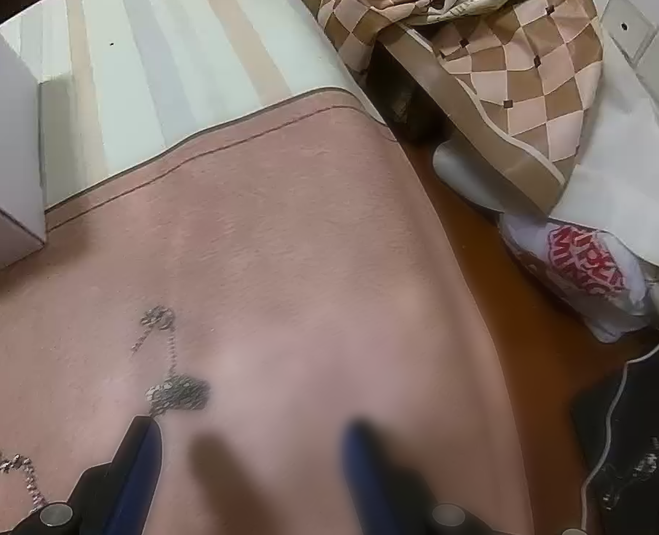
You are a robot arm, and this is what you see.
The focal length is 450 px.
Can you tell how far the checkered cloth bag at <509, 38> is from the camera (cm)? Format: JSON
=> {"result_cm": 50.9}
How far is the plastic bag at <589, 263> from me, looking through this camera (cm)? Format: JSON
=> {"result_cm": 43.3}
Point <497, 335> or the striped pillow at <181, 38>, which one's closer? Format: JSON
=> {"result": "striped pillow at <181, 38>"}
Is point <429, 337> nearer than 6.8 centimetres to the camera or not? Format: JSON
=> {"result": false}
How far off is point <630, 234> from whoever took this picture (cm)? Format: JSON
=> {"result_cm": 41.9}
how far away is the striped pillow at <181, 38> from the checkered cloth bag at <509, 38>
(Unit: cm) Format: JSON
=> {"result_cm": 48.1}
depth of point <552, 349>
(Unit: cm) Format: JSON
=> {"result_cm": 57.0}
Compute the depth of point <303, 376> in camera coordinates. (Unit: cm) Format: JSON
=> {"result_cm": 14.1}
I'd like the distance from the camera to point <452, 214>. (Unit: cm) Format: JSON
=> {"result_cm": 64.7}
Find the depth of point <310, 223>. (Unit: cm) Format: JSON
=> {"result_cm": 16.0}
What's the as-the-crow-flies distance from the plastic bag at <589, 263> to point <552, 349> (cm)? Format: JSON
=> {"result_cm": 18.3}
